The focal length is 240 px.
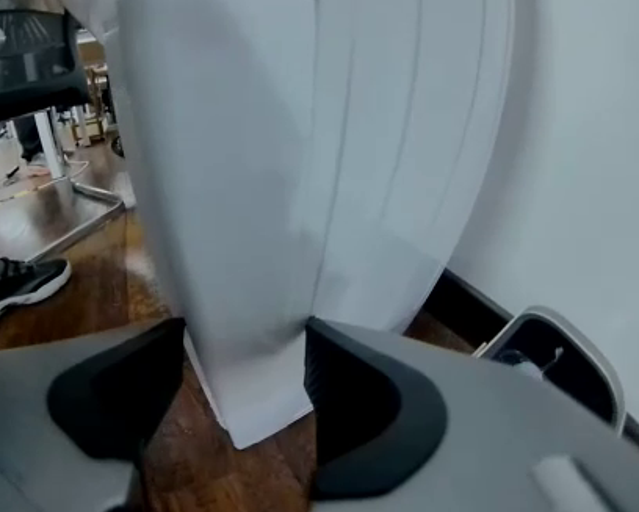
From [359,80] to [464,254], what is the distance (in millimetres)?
437

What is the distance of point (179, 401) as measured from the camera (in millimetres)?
291

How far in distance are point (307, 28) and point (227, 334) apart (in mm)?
100

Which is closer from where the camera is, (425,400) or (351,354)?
(425,400)

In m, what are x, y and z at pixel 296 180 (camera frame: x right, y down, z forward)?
(-0.006, -0.022, 0.066)

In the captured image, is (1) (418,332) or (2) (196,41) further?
(1) (418,332)

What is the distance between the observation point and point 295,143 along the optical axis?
0.059 meters

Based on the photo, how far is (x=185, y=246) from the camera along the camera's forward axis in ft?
0.180

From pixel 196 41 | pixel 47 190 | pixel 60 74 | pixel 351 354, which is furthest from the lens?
pixel 47 190

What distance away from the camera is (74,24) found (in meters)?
0.214

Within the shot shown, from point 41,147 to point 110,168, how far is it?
1.695 feet

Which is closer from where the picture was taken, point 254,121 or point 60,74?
point 254,121

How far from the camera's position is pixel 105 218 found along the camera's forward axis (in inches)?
20.61

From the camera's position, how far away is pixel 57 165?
2.065 feet

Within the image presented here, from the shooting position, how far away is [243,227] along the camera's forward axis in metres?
0.063

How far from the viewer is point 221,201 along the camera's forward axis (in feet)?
0.178

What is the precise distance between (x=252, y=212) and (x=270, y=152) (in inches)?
0.67

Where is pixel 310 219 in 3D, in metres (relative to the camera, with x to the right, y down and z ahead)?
(-0.003, -0.012, 0.078)

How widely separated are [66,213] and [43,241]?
0.174 meters

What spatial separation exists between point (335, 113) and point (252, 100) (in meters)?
0.027

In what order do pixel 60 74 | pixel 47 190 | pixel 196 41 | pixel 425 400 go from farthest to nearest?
pixel 47 190, pixel 60 74, pixel 425 400, pixel 196 41

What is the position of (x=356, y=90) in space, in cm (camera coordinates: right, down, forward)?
(1.4, -4.9, 6.2)

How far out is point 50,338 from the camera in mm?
246
